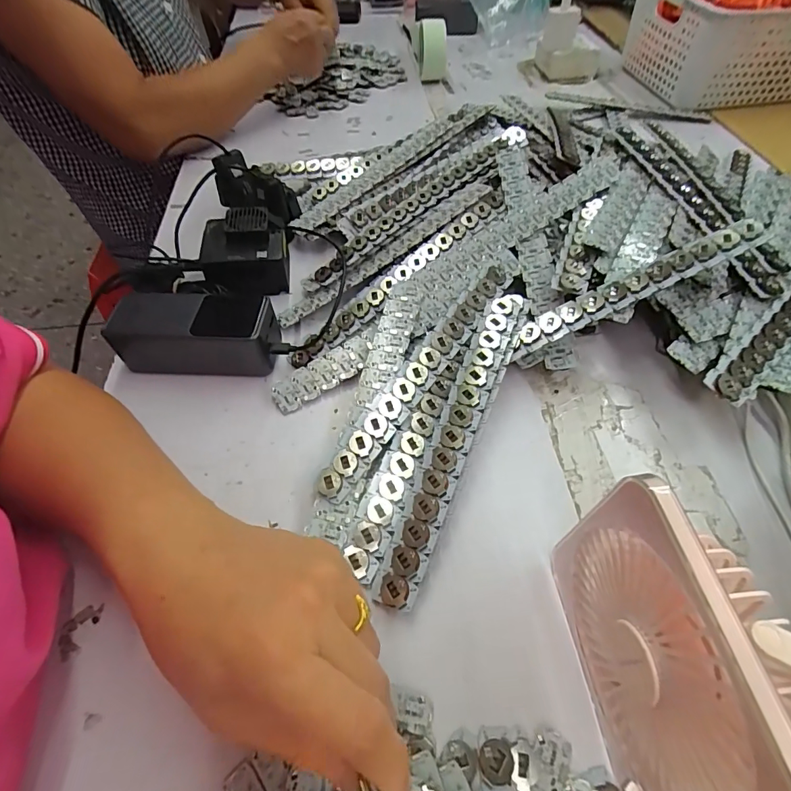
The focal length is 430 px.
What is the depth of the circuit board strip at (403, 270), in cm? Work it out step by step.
Edge pixels: (289, 362), (500, 187)
Actual span ≈ 25.7 cm
Span in the image = √((500 - 289)² + (362 - 187)²) = 274 px
Depth = focal length × actual span / span in the image = 430 × 25.7 / 274 = 40.3 cm
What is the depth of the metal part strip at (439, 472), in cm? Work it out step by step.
Edge pixels: (508, 294), (385, 605)
Actual span ≈ 24.5 cm
Span in the image = √((508 - 385)² + (605 - 294)²) = 334 px
Depth = focal length × actual span / span in the image = 430 × 24.5 / 334 = 31.5 cm
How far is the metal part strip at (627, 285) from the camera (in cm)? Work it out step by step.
Edge pixels: (518, 342), (762, 225)
Actual span ≈ 21.4 cm
Span in the image = √((762 - 518)² + (342 - 225)²) = 271 px
Depth = focal length × actual span / span in the image = 430 × 21.4 / 271 = 34.0 cm
